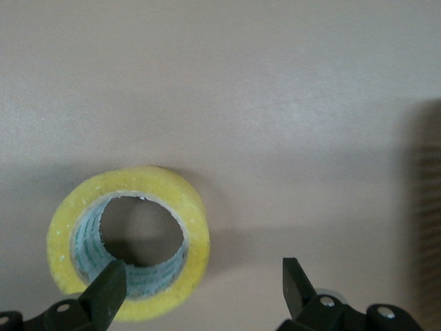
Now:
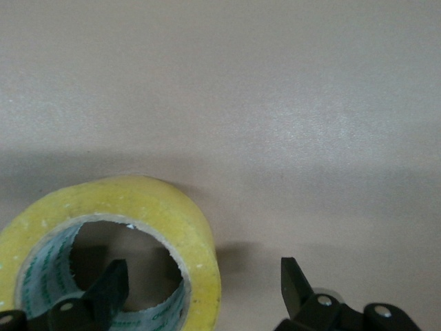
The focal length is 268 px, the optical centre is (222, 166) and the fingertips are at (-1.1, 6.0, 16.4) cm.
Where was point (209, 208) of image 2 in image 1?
[198, 184]
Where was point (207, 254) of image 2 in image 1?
[197, 212]
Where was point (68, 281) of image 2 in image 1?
[100, 246]
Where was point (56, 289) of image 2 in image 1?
[94, 252]
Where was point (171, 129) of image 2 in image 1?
[163, 127]
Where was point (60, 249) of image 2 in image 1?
[92, 223]
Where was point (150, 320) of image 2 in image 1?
[163, 269]
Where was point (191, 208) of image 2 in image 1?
[184, 184]
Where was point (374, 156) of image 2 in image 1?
[322, 132]
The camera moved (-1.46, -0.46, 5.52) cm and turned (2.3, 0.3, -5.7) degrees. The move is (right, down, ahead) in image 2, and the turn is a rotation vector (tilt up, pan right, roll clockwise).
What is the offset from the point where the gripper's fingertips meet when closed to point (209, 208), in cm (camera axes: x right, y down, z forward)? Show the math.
Match in image 1: (198, 184)
Lens distortion: small
Without the rotation = (198, 184) rotated by (-2.3, -0.3, 5.7) degrees = (194, 192)
Shift in y = 192 - 208 = -16 px
Pixels from centre = 192 - 166 = 26 px
Depth = (focal length * move down - pixels from centre * move ahead) / shift = (268 * (-0.46) - 26 * 5.52) / (-16) = (-123.28 - 143.52) / (-16) = -266.8 / (-16) = 16.7 cm
Right of the camera = (x - centre x) * depth / focal length = (209 - 222) * 16.7 / 268 = -0.8 cm
Down from the camera = (y - centre y) * depth / focal length = (208 - 166) * 16.7 / 268 = 2.6 cm
Offset = (right, down, depth) - fingertips = (-0.8, 2.6, 16.7) - (-1.1, 6.0, 16.4) = (0.3, -3.4, 0.3) cm
Between the fingers? no
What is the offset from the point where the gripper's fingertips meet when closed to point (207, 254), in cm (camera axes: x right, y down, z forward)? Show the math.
Match in image 1: (197, 212)
Lens distortion: small
Without the rotation = (197, 212) rotated by (-2.3, -0.3, 5.7) degrees = (190, 220)
Shift in y = 220 - 254 = -34 px
Pixels from centre = 220 - 166 = 54 px
Depth = (focal length * move down - pixels from centre * move ahead) / shift = (268 * (-0.46) - 54 * 5.52) / (-34) = (-123.28 - 298.08) / (-34) = -421.36 / (-34) = 12.4 cm
Right of the camera = (x - centre x) * depth / focal length = (207 - 222) * 12.4 / 268 = -0.7 cm
Down from the camera = (y - centre y) * depth / focal length = (254 - 166) * 12.4 / 268 = 4.1 cm
Offset = (right, down, depth) - fingertips = (-0.7, 4.1, 12.4) - (-1.1, 6.0, 16.4) = (0.4, -1.9, -4.0) cm
Between the fingers? no
